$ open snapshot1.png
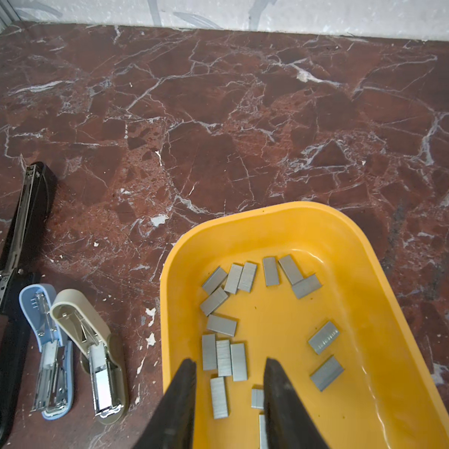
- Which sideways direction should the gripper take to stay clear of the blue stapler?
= right
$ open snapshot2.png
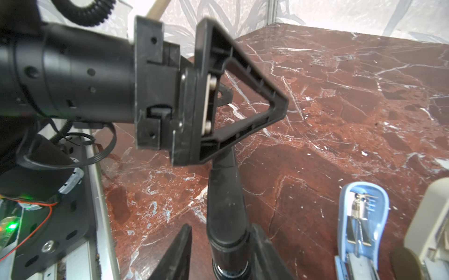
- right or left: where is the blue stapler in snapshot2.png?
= right
